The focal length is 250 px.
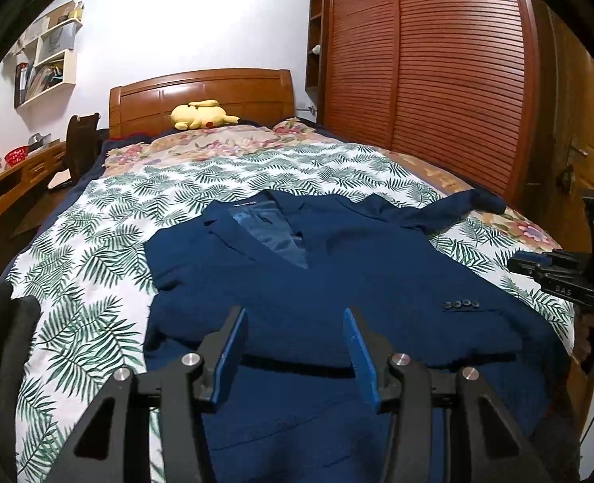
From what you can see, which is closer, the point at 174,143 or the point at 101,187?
the point at 101,187

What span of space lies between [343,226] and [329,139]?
3.265ft

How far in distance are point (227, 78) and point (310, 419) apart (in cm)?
196.6

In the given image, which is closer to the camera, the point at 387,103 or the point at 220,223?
the point at 220,223

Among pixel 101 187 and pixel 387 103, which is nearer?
pixel 101 187

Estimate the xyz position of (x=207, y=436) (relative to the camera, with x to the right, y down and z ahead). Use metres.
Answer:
(-0.069, 0.149, 0.133)

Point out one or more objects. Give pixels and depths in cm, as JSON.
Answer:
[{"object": "bed", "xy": [101, 223], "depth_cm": 44.2}, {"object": "jacket", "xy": [319, 270], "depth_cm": 34.5}]

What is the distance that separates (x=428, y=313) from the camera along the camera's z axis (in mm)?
255

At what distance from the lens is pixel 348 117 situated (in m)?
1.355

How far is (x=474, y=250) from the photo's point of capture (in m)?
0.397

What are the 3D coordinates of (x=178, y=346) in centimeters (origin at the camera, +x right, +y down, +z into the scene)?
(-12.0, 10.5, 20.9)

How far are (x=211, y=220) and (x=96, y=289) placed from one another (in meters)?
0.243

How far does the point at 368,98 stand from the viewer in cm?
114.6

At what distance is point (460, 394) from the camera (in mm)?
51

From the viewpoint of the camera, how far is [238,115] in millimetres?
1586

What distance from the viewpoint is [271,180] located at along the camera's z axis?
0.654 metres

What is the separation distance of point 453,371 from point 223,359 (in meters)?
0.227

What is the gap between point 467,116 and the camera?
2.186 ft
